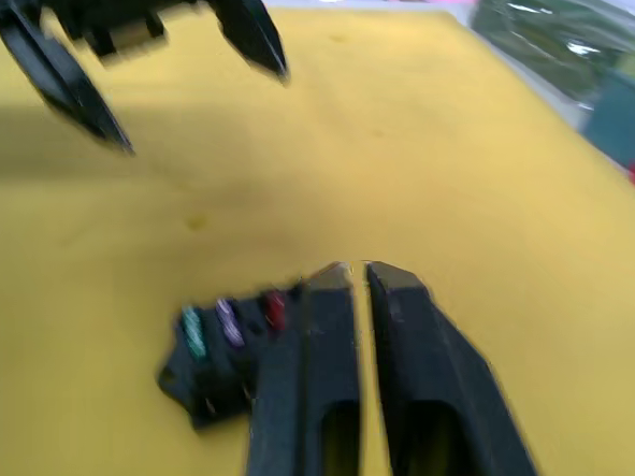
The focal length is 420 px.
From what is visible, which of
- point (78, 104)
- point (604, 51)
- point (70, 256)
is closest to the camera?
point (78, 104)

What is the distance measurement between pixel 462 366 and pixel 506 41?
0.534 meters

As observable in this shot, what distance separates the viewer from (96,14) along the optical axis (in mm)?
187

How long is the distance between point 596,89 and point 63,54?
46.7cm

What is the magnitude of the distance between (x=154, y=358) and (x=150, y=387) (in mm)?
13

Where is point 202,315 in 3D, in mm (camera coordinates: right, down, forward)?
(-45, 30, 166)

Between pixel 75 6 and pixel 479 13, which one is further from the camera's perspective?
pixel 479 13

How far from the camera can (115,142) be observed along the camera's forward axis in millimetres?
155

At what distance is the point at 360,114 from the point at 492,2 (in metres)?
0.315

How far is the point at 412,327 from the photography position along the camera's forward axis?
71 mm

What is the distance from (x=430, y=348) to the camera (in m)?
0.067

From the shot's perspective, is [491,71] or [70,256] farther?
[491,71]

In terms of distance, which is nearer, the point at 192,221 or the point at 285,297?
the point at 285,297

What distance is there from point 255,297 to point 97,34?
0.141m

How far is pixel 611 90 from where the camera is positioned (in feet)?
1.225

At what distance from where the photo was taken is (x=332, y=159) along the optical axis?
286mm

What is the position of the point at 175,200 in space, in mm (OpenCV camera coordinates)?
(-81, -21, 241)

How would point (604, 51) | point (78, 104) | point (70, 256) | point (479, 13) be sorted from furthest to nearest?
1. point (479, 13)
2. point (604, 51)
3. point (70, 256)
4. point (78, 104)

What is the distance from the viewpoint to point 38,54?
0.517ft

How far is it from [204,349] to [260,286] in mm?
59

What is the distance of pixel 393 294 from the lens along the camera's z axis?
7.8 centimetres

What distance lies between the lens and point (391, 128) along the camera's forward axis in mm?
323

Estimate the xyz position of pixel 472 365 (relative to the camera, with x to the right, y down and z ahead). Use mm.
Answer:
(24, 20, 66)
